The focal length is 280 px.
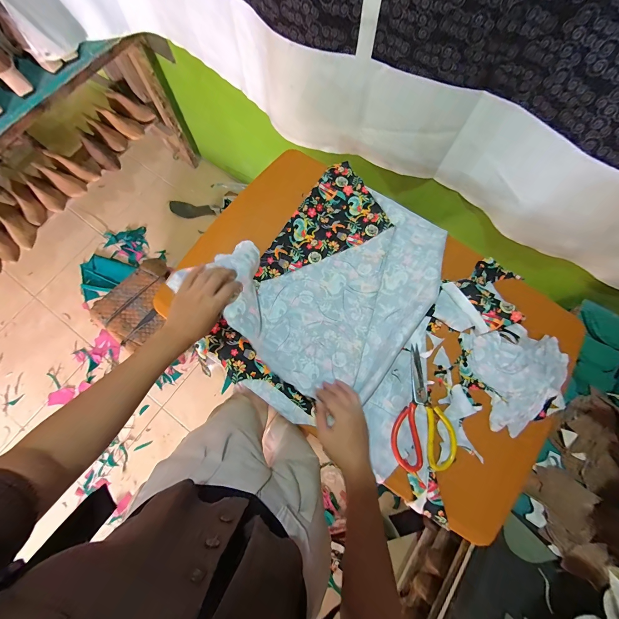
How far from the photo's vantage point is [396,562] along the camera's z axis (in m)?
0.972

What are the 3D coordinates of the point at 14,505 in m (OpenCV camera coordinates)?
(-0.236, 0.157, 0.224)

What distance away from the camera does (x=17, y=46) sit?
2.476 ft

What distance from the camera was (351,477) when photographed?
1.229 feet

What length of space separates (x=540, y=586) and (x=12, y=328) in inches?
75.20

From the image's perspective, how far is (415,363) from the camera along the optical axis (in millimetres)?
522

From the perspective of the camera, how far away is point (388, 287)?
559mm

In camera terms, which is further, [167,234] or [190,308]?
[167,234]

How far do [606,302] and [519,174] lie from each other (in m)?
0.405

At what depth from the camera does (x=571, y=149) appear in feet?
1.632

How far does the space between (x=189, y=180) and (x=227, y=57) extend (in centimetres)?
71.6

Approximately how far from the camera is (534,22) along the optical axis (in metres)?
0.399

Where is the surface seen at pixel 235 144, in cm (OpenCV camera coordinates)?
(-32.8, -72.9, 123.6)

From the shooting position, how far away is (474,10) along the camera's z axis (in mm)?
408

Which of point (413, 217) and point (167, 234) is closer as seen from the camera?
point (413, 217)

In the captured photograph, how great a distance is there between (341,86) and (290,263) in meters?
0.389

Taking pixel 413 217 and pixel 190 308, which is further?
pixel 413 217

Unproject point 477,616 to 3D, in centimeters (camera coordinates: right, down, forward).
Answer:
(30.2, 55.1, 50.3)

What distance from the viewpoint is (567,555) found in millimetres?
509

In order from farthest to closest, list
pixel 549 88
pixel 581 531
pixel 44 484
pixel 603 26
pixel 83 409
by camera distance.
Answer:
pixel 581 531, pixel 549 88, pixel 603 26, pixel 83 409, pixel 44 484

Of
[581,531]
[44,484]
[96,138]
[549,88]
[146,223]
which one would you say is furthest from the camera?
[146,223]

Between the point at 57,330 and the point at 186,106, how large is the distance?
1.092 m

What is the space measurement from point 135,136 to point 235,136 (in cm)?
39.1
